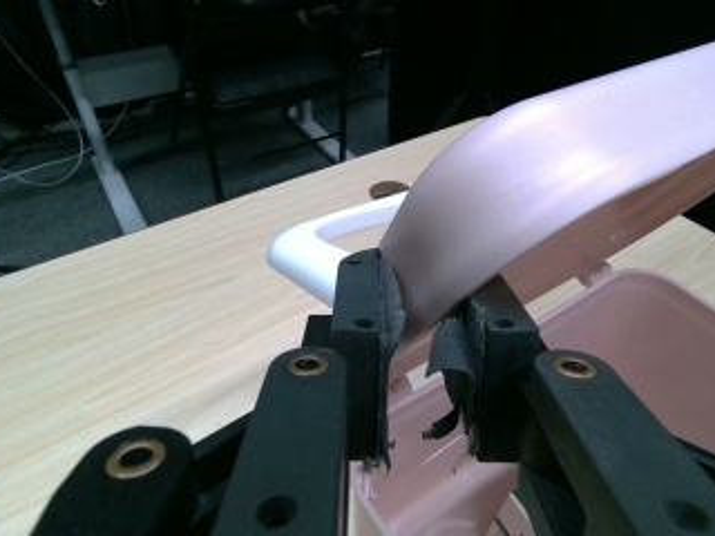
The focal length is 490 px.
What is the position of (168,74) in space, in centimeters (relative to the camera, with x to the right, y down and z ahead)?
(-57.5, -59.2, 149.8)

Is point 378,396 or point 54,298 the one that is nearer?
point 378,396

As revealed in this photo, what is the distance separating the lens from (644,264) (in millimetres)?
461

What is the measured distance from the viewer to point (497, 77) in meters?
1.26

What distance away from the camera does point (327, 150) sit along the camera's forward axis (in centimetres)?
182.0

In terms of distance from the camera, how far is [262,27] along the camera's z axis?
1271mm

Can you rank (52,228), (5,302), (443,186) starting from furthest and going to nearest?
(52,228)
(5,302)
(443,186)

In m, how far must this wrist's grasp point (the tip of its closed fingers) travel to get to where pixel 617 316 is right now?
0.23

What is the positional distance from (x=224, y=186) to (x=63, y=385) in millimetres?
1356

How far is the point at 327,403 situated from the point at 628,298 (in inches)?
10.92

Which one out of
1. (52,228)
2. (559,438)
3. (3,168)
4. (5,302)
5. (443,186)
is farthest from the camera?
(3,168)

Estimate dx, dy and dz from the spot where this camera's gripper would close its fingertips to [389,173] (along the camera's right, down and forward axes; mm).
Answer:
(27, -122, 473)

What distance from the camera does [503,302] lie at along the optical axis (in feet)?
0.27

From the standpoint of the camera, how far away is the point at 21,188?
1.61 meters

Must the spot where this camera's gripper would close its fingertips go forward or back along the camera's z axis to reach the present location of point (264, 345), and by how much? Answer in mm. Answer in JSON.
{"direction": "forward", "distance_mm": 279}

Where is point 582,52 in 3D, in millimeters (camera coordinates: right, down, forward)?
(487, -467, 1027)

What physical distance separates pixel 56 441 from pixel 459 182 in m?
0.35

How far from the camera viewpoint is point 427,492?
0.30 meters

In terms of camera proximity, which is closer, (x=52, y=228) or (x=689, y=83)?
(x=689, y=83)

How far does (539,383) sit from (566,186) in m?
0.03

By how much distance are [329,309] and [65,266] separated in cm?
25.1

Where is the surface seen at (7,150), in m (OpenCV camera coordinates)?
(-1.239, -0.417, 1.752)

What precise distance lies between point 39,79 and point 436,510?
1.84 metres

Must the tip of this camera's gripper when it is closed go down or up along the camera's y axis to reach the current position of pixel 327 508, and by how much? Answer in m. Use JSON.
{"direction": "down", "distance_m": 0.016}

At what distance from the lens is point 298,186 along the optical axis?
1.844 ft

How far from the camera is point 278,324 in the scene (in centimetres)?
40.8

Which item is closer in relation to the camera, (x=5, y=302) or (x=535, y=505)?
(x=535, y=505)
